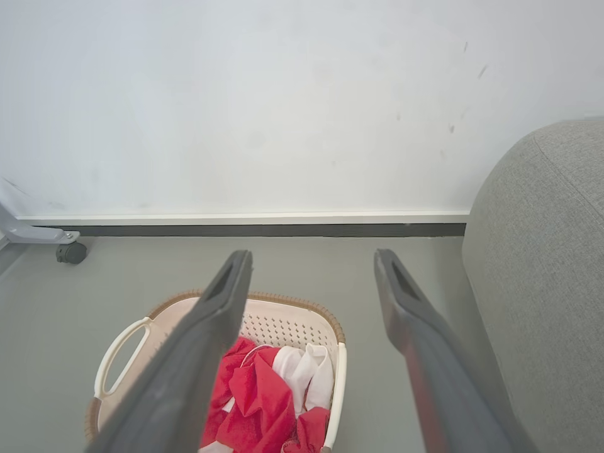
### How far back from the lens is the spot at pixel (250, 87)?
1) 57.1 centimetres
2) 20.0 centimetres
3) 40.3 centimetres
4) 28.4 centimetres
1

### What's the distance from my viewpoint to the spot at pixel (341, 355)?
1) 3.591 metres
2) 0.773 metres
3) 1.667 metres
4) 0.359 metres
4

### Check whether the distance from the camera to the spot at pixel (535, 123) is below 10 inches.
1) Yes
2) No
2

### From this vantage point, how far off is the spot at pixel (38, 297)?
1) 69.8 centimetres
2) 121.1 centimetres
1

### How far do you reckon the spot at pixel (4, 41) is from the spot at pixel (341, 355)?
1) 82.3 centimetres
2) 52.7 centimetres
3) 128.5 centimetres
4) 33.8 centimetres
1

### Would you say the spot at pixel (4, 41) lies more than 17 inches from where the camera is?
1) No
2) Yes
2

